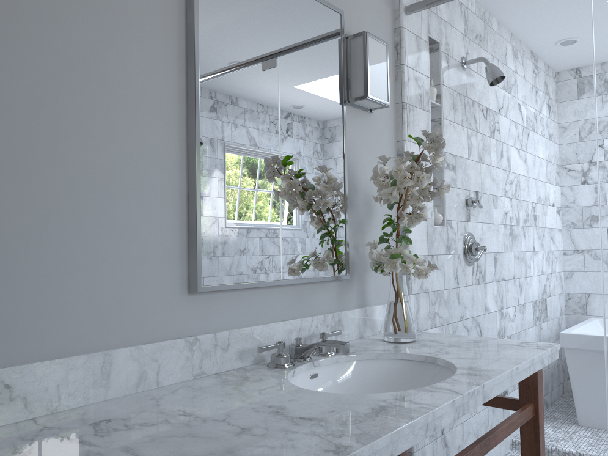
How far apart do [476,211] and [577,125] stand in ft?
6.69

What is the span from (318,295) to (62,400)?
91cm

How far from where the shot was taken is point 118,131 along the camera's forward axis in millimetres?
1283

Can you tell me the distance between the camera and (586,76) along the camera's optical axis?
6.43m

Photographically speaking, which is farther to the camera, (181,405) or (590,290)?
(590,290)

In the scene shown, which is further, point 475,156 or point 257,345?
point 475,156

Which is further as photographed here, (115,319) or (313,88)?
(313,88)

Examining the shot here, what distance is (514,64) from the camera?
248 inches

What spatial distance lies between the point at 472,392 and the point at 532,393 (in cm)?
61

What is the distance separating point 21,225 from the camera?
1103 mm

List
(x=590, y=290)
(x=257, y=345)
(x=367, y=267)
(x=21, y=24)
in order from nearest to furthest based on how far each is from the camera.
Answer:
(x=21, y=24) < (x=257, y=345) < (x=367, y=267) < (x=590, y=290)

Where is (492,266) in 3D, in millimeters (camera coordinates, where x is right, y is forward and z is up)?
(1791, 5146, -364)

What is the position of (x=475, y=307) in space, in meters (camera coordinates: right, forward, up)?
(1.56, 4.91, -0.72)

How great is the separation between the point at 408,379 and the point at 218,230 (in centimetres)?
73

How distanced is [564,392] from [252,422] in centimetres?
527

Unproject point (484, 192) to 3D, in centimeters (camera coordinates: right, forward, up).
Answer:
(183, 547, 35)

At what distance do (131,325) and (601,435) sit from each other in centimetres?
444

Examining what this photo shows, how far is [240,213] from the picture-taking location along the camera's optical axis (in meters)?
1.54

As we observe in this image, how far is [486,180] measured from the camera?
5538mm

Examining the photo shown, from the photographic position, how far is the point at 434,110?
5.88 meters

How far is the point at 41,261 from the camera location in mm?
1131

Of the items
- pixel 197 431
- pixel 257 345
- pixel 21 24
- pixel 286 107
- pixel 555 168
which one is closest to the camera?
pixel 197 431

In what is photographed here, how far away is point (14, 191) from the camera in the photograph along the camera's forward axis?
1.10 metres
